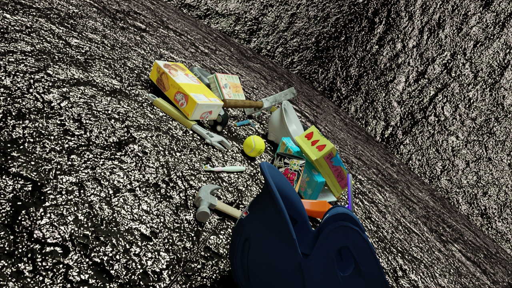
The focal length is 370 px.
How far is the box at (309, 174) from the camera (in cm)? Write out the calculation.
Edge pixels: (282, 137), (320, 200)
Actual size ≈ 23.0 cm
Size in pixels = √((320 - 282)² + (200 - 137)²) = 74 px
Depth = focal length × actual size / size in pixels = 370 × 23.0 / 74 = 115.0 cm
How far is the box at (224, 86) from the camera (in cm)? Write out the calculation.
Edge pixels: (207, 76), (245, 99)
Actual size ≈ 17.0 cm
Size in pixels = √((245 - 207)² + (99 - 76)²) = 44 px
Depth = focal length × actual size / size in pixels = 370 × 17.0 / 44 = 143.0 cm
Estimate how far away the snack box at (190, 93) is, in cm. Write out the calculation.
Edge pixels: (154, 61), (215, 119)
Actual size ≈ 25.3 cm
Size in pixels = √((215 - 154)² + (119 - 61)²) = 84 px
Depth = focal length × actual size / size in pixels = 370 × 25.3 / 84 = 111.4 cm
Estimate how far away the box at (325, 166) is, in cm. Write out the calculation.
Edge pixels: (305, 131), (347, 188)
Actual size ≈ 21.8 cm
Size in pixels = √((347 - 305)² + (188 - 131)²) = 71 px
Depth = focal length × actual size / size in pixels = 370 × 21.8 / 71 = 113.6 cm
